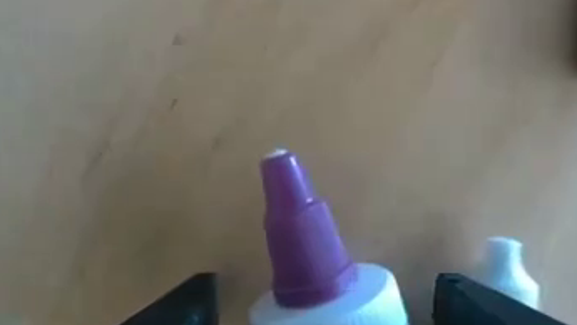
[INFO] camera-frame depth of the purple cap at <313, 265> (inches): 3.5
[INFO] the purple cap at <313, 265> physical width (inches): 0.5
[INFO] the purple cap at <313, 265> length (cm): 2.3
